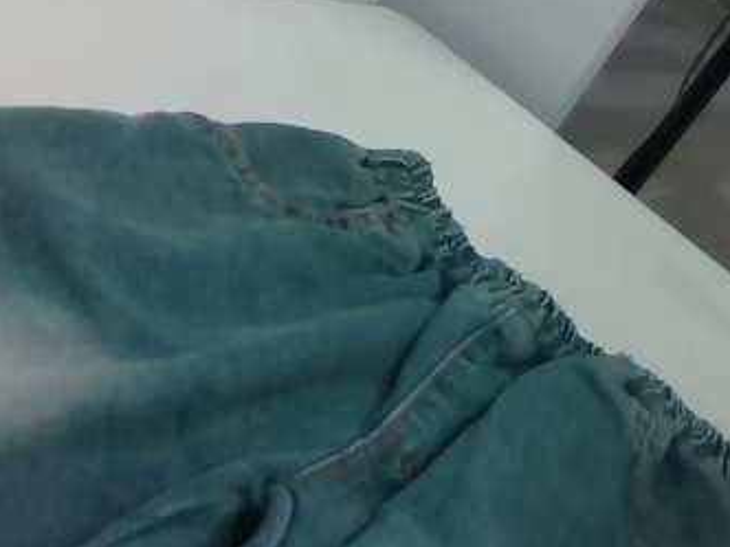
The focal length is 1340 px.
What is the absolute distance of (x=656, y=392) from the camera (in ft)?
1.812

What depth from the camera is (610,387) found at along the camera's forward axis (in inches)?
20.65

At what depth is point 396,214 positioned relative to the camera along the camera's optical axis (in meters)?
0.573

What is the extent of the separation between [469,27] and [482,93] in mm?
91

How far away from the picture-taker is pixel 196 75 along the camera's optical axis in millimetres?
647

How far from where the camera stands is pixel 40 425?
1.175 feet

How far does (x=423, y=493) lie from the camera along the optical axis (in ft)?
1.332

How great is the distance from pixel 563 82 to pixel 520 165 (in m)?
0.166

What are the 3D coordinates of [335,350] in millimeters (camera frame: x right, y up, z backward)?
(-10, -27, -463)

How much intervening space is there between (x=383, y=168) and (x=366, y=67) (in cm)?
24.0

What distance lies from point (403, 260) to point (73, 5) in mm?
209

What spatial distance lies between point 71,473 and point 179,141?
187 millimetres

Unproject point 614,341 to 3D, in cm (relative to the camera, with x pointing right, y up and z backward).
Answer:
(12.4, -3.4, -66.3)

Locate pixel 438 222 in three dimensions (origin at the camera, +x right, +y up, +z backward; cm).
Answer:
(3.2, 2.2, -58.8)

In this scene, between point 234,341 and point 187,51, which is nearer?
point 234,341

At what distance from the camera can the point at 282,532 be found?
0.317 m

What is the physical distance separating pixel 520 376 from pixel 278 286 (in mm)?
102

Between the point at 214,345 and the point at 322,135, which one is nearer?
the point at 214,345

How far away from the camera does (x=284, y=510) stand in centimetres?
32.1

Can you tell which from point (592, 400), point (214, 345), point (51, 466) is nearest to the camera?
point (51, 466)

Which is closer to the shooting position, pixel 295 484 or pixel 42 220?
pixel 295 484

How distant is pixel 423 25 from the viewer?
3.289ft

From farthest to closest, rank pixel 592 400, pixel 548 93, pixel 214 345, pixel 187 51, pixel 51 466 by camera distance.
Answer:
pixel 548 93, pixel 187 51, pixel 592 400, pixel 214 345, pixel 51 466
